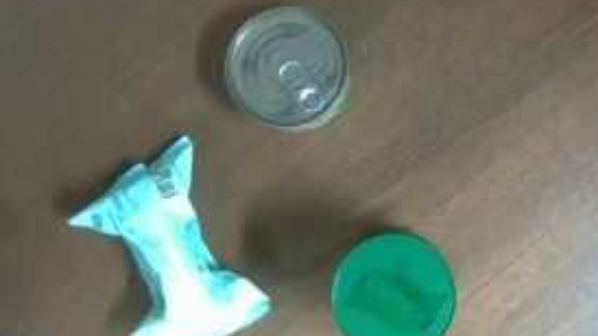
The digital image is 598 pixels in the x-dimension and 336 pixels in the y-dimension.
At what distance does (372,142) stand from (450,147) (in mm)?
51

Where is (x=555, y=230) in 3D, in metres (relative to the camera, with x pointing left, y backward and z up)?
(-0.166, -0.441, -0.041)

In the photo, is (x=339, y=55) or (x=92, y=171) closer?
(x=339, y=55)

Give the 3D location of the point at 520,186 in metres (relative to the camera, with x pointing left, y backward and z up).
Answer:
(-0.144, -0.446, -0.012)

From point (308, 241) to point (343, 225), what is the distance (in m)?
0.024

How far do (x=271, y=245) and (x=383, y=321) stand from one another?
0.117 m

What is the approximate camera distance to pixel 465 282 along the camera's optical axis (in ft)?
1.468

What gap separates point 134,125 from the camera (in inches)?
19.15

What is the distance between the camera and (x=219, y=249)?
1.550ft

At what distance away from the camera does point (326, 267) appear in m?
0.462

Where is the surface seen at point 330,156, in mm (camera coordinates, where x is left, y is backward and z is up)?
(-22, -466, 8)

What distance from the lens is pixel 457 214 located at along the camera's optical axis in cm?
45.1

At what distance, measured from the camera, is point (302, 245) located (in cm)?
46.5

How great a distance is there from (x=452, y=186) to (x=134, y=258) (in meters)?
0.210

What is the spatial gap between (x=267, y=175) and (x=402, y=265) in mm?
131

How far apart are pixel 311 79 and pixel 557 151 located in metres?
0.167

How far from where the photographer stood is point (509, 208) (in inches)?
17.58

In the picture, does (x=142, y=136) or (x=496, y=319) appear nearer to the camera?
(x=496, y=319)

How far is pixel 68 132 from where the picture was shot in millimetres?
493

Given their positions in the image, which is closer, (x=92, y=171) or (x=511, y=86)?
(x=511, y=86)

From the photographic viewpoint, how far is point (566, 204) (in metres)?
0.441
